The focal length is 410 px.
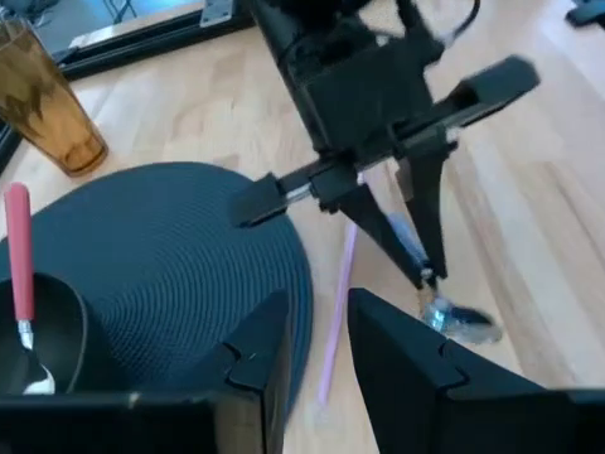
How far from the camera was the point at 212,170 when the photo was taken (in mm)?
419

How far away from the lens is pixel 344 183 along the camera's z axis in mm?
238

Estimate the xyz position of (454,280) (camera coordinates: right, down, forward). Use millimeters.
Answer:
(105, 37, 291)

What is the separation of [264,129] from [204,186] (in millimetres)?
95

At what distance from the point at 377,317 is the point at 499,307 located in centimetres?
22.0

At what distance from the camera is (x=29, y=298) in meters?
0.277

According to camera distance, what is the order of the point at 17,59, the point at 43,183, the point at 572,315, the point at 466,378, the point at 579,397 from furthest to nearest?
the point at 43,183
the point at 17,59
the point at 572,315
the point at 466,378
the point at 579,397

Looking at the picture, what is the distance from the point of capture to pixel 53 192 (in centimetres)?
47.0

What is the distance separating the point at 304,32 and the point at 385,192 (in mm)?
162

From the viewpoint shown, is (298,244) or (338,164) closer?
(338,164)

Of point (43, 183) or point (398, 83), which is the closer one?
point (398, 83)

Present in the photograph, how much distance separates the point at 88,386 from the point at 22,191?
0.483 feet

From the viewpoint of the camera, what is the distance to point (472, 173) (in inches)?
13.58

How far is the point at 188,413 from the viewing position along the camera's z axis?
0.112 ft

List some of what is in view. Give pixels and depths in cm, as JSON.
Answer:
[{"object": "pink stick", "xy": [335, 320], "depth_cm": 29.1}, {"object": "spoon", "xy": [453, 320], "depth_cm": 27.1}]

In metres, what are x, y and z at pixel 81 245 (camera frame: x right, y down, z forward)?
(-0.223, 0.018, 0.395)

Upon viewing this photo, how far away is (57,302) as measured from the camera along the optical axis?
0.930ft

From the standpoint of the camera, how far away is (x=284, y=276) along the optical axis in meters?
0.321
